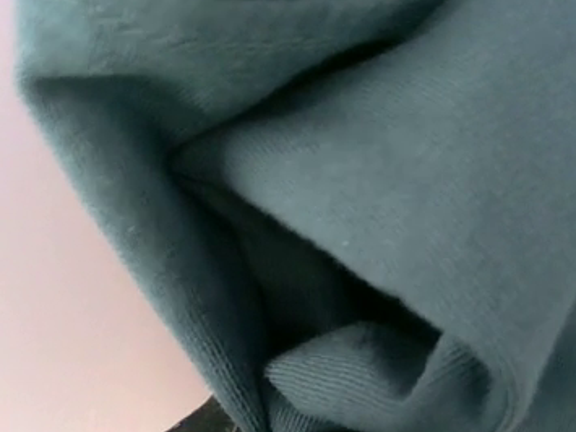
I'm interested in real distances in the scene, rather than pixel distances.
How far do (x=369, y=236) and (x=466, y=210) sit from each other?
0.043 ft

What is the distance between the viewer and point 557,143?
0.083 meters

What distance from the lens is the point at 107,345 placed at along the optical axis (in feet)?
1.066

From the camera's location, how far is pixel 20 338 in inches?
11.89

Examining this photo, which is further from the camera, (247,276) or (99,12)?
(247,276)

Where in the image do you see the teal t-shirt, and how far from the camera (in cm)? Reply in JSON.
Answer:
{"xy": [484, 203], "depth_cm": 8.1}

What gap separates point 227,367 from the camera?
0.092 metres

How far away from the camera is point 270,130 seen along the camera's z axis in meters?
0.095

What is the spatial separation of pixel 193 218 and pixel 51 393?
0.255 m

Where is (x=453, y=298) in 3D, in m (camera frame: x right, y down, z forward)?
(0.021, 0.010, 0.079)

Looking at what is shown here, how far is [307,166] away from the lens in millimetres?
91

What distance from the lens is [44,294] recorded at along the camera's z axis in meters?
0.307

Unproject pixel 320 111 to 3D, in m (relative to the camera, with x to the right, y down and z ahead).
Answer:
(0.005, -0.015, 0.093)

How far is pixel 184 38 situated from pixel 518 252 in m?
0.050

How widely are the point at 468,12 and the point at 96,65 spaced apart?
51mm

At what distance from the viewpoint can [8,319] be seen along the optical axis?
0.980 feet
